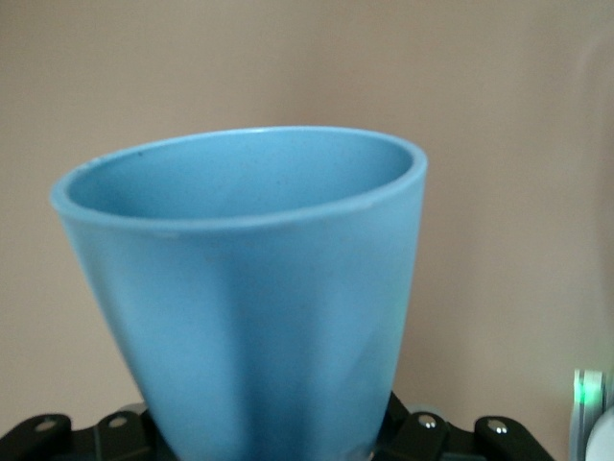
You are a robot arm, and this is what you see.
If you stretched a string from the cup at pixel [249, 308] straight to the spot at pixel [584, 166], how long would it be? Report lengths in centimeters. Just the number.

63.0

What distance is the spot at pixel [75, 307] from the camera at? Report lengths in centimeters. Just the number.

38.3

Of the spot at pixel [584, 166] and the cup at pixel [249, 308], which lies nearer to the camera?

cup at pixel [249, 308]

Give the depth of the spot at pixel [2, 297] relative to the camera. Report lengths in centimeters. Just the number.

37.1

